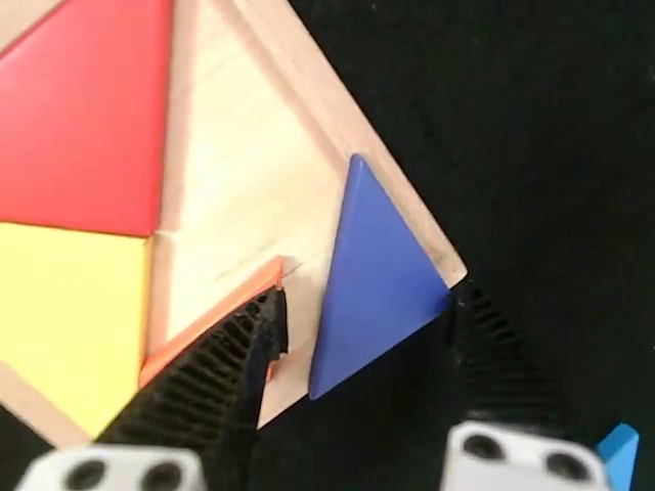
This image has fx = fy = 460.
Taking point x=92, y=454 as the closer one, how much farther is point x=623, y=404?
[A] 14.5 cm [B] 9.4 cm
[B]
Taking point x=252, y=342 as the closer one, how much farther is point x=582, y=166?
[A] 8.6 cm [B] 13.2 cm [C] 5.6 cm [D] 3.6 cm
[D]
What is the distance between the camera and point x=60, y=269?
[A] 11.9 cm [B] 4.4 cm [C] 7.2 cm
[A]
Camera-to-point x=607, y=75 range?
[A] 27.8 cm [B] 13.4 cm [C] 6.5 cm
[B]
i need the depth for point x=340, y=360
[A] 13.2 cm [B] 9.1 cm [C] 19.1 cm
[A]
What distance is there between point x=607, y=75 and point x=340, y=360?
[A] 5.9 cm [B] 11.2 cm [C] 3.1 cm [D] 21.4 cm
[B]
